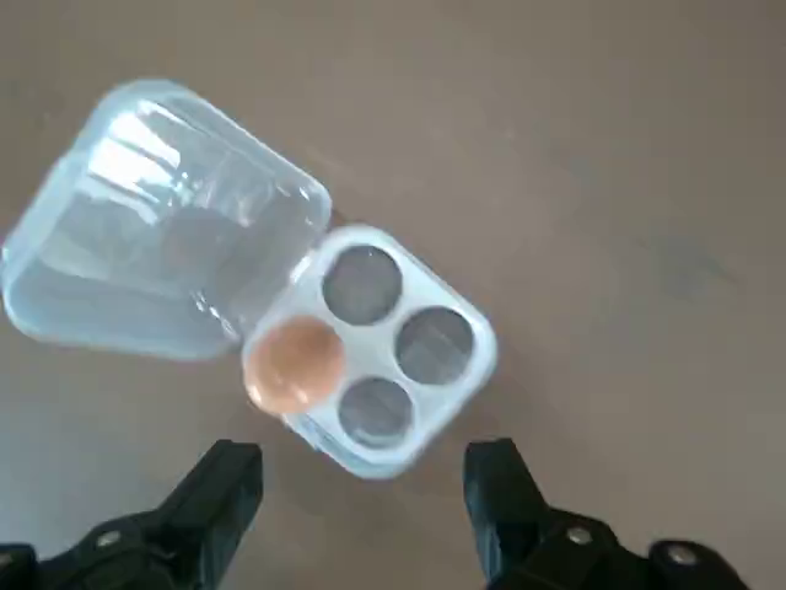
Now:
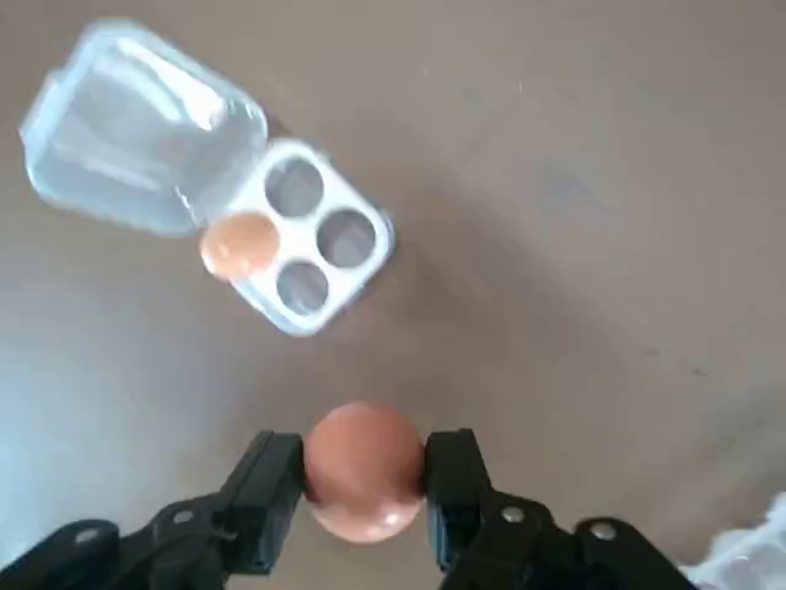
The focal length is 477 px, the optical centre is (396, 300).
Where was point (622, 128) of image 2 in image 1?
[755, 188]
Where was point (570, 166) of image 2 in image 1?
[696, 236]
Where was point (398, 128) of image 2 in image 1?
[482, 202]
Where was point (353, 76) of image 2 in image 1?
[422, 143]
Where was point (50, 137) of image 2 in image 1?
[39, 249]
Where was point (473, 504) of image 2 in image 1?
on the gripper
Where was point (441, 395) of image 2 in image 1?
hidden
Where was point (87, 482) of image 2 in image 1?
out of view
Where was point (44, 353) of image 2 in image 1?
out of view
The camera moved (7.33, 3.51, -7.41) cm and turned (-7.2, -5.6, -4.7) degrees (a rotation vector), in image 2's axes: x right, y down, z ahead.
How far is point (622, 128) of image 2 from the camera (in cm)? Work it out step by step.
Match in image 1: (755, 188)
Lens distortion: small
Corrected for the turn = (755, 188) rotated by (7.2, 5.6, 4.7) degrees = (862, 146)
Shift in x = 862 - 622 = 240 px
Pixels from centre = 862 - 396 = 466 px
Depth = (focal length * move right - pixels from centre * move ahead) / shift = (477 * 7.33 - 466 * (-7.41)) / 240 = (3496.41 - (-3453.06)) / 240 = 6949.47 / 240 = 29.0 cm
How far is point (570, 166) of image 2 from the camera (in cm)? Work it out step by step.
Match in image 1: (696, 236)
Lens distortion: small
Corrected for the turn = (696, 236) rotated by (7.2, 5.6, 4.7) degrees = (781, 196)
Shift in x = 781 - 570 = 211 px
Pixels from centre = 781 - 396 = 385 px
Depth = (focal length * move right - pixels from centre * move ahead) / shift = (477 * 7.33 - 385 * (-7.41)) / 211 = (3496.41 - (-2852.85)) / 211 = 6349.26 / 211 = 30.1 cm
